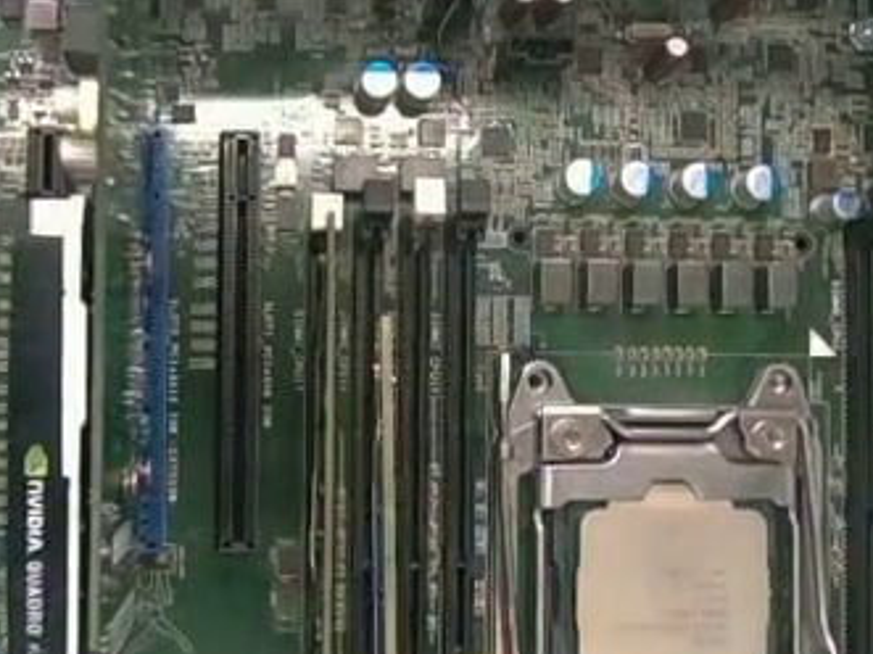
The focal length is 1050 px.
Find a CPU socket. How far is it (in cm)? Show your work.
Pixel: (668, 652)
Edge pixels: (491, 592), (828, 585)
Size in pixels = √((828 − 491)² + (592 − 585)²) = 337 px
Real size ≈ 7.7 cm
Depth = focal length × real size ÷ size in pixels = 1050 × 7.7 ÷ 337 = 24.0 cm
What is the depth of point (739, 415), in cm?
23.3
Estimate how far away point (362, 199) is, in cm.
22.9
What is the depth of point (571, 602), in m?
0.230
